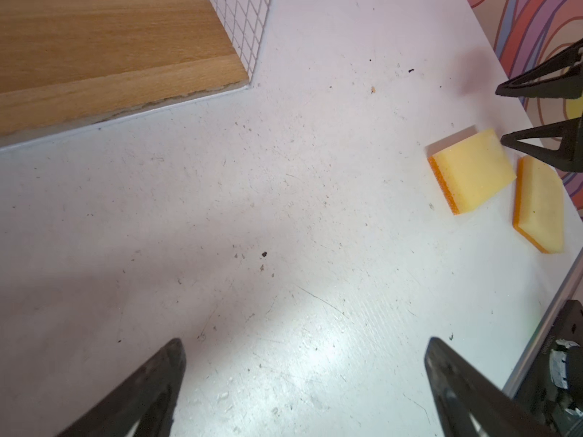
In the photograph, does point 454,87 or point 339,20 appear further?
point 454,87

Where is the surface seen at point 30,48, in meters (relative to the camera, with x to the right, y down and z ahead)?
(-0.151, -0.092, 0.148)

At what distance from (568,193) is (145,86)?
66.2 cm

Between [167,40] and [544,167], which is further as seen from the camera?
[544,167]

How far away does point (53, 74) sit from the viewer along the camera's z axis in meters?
0.150

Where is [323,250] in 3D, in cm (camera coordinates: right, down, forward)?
(2.7, 2.4, 20.2)

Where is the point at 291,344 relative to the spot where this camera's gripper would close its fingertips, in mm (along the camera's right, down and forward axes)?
(-4, 35, 82)

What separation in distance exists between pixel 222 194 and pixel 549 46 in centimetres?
57.1

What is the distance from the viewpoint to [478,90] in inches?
13.59

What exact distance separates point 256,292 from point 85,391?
9.9 cm

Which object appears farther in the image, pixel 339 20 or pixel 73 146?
pixel 339 20

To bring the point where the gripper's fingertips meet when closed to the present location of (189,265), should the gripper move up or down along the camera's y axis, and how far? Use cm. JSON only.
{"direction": "up", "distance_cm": 2.0}

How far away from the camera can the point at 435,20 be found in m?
0.344

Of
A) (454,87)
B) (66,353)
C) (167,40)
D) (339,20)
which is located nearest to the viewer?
(66,353)

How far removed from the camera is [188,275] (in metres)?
0.164

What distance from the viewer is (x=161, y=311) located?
0.507 ft

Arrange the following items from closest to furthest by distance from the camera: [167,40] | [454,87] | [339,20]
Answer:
[167,40], [339,20], [454,87]

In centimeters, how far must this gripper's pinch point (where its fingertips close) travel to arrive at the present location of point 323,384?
10.7

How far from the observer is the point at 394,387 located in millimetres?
198

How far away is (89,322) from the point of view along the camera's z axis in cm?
14.2

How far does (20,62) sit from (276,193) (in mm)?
163

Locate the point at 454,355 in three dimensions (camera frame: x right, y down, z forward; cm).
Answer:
(5.4, 4.2, 7.8)

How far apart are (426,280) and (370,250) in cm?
7.0

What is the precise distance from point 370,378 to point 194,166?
0.669 feet

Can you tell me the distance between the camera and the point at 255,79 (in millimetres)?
213

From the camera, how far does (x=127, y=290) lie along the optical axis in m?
0.151

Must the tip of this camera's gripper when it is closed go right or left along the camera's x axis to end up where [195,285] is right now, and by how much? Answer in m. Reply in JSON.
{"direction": "left", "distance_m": 0.066}
